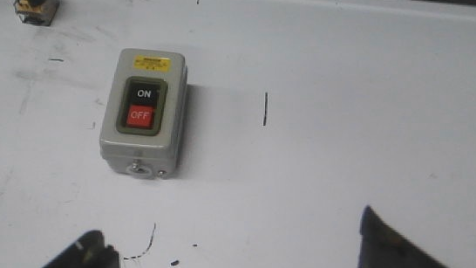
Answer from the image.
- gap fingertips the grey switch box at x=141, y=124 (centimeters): 22.4
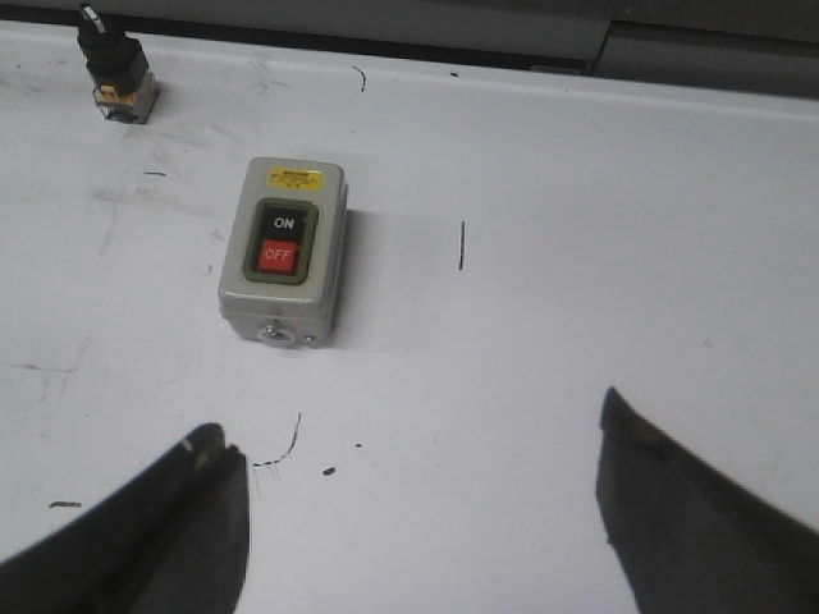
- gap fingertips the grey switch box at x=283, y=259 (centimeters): 22.6
